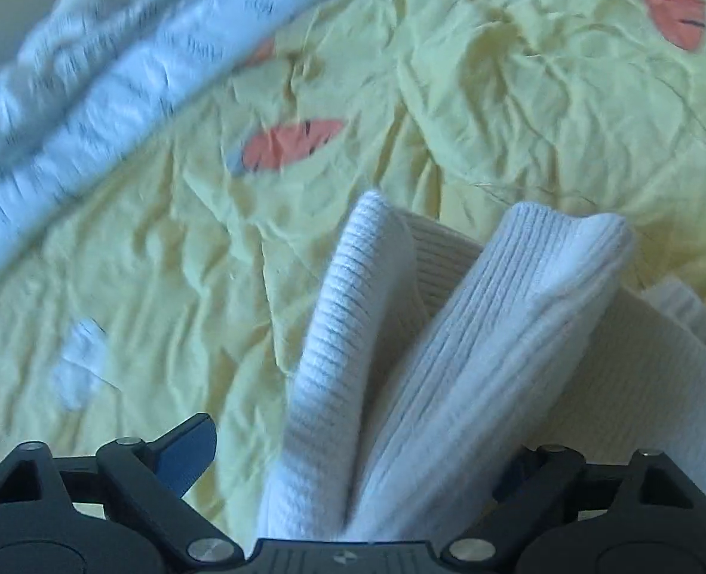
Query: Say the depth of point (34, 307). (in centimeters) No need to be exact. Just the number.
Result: 33
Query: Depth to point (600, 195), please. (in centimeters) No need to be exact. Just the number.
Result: 22
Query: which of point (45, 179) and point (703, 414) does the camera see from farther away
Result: point (45, 179)
